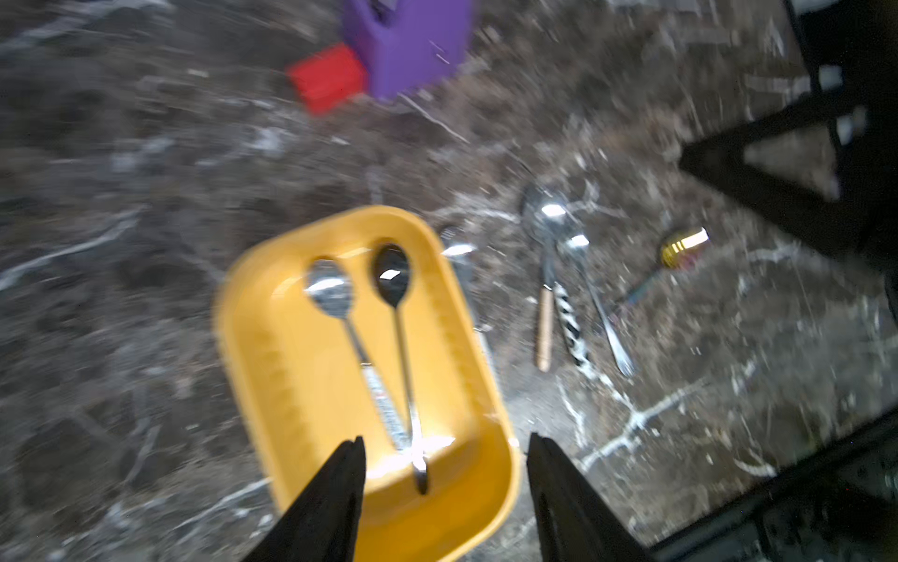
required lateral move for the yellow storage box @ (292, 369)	left
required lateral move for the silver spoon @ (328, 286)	left
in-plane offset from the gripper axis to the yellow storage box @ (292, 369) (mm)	130 left / 105 down
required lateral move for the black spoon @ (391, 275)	left
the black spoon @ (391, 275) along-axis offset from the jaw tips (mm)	185
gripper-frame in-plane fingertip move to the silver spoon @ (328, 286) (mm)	99 left / 45 down
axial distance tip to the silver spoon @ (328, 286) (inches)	6.9
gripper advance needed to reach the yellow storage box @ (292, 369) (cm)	14.7
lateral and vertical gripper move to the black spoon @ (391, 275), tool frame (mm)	45 left / 39 down
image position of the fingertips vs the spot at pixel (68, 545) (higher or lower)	higher
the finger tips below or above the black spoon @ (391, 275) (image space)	below
